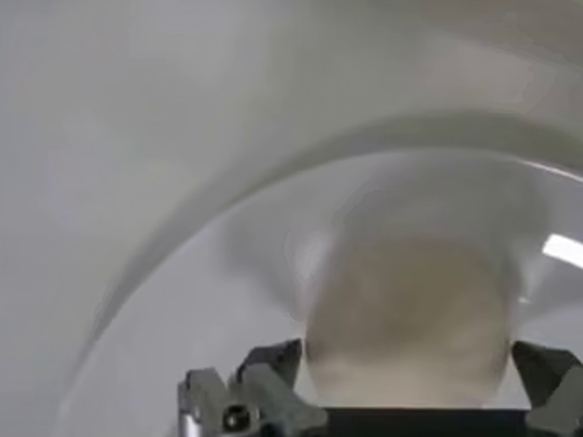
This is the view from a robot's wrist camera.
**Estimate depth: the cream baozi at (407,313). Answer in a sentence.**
The distance between the lens and the cream baozi at (407,313) is 0.240 m.

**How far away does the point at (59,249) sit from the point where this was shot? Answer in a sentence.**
Measured from the camera, the point at (59,249) is 0.275 m away.

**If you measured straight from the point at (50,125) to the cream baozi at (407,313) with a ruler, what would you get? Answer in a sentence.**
The straight-line distance between the point at (50,125) and the cream baozi at (407,313) is 0.179 m.

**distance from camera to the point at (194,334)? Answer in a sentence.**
Seen from the camera, the point at (194,334) lies at a depth of 0.249 m.

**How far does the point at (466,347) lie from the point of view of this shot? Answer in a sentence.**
The distance from the camera to the point at (466,347) comes out to 0.239 m.

